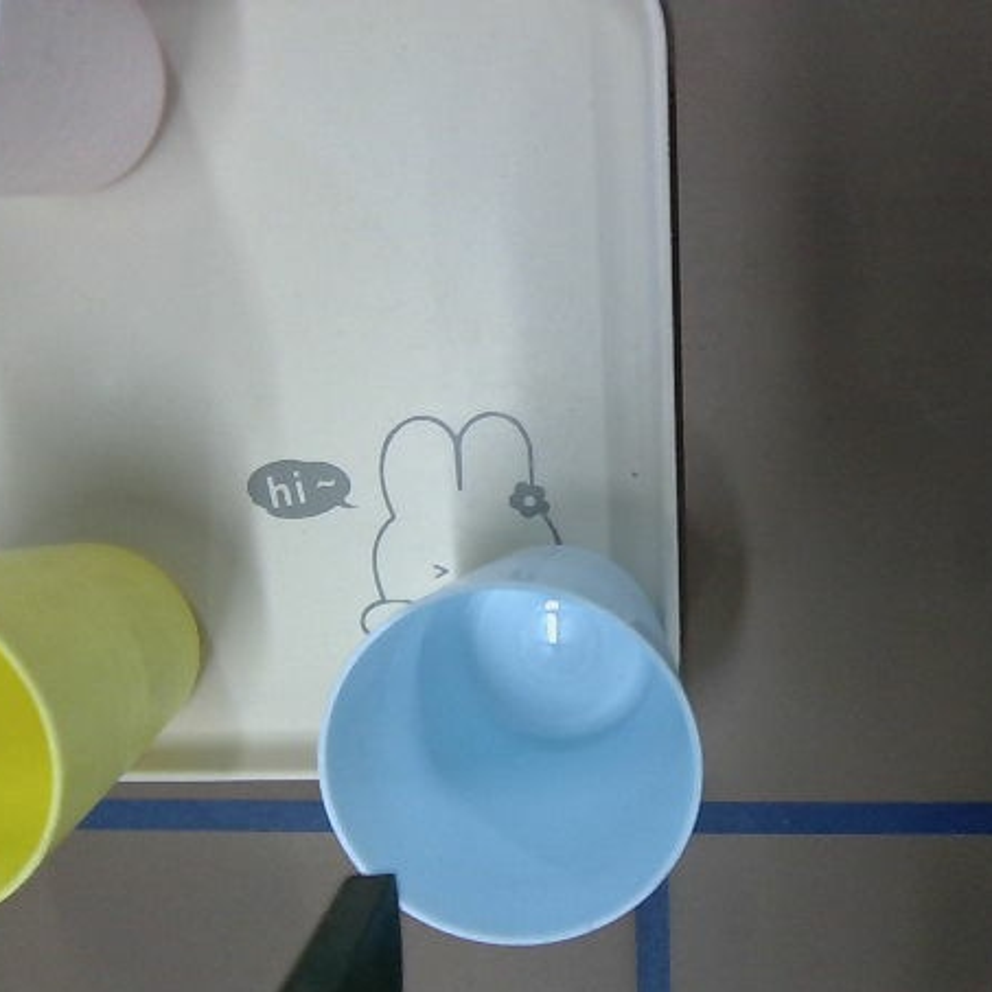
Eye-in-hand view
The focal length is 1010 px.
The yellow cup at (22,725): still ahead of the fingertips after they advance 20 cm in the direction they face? no
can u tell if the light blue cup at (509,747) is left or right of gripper left
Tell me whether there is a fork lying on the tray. No, no fork is visible.
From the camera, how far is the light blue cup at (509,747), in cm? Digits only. 26.5
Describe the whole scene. A white tray with a grey line drawing of a bunny and a speech bubble sits on a brownish-grey surface marked with blue tape. A light blue cup and a yellow cup stand near the tray's lower edge, and a pale pinkish rounded object is partly visible at the upper left. A dark gripper finger reaches in from the bottom, at the rim of the blue cup.
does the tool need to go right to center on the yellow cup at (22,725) no
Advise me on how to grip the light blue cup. Pinch its rim or wall gently.
